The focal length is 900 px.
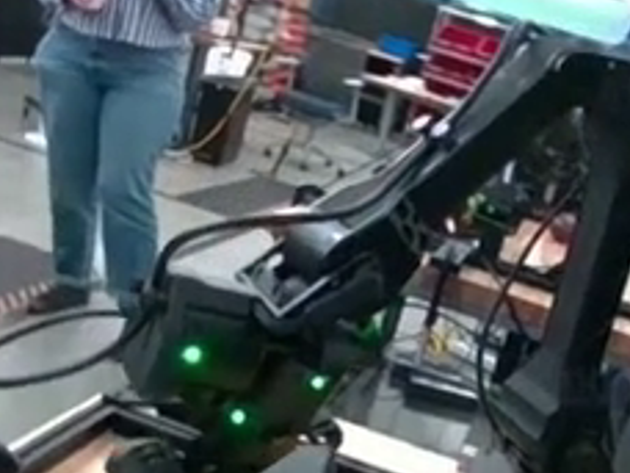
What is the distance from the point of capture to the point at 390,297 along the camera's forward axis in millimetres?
622

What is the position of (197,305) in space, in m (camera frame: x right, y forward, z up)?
(-0.077, 0.622, -0.048)

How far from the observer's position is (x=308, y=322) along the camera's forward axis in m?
0.607

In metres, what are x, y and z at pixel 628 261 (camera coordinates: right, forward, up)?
(0.216, 0.595, -0.016)

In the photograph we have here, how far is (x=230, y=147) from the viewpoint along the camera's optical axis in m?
5.924

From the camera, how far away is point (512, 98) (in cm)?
61.0

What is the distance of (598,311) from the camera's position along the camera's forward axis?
615mm

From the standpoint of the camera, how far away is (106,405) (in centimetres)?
78.3

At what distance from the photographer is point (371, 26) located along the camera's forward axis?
5492 millimetres

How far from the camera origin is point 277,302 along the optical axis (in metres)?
0.615

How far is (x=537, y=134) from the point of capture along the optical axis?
0.617 meters
